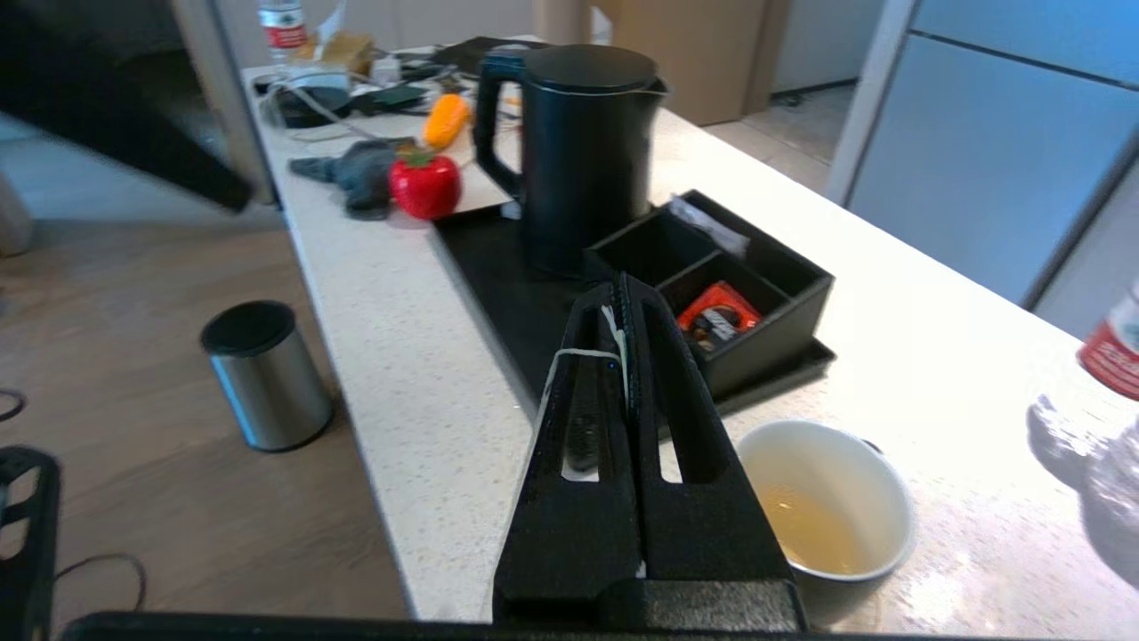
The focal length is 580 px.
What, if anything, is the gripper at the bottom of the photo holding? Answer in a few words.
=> Nothing.
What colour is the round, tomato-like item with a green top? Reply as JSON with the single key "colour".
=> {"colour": "red"}
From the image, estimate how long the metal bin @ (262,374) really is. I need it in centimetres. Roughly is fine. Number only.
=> 39
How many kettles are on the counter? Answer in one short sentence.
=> There is one kettle on the counter.
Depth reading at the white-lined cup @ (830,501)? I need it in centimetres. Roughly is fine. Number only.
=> 31
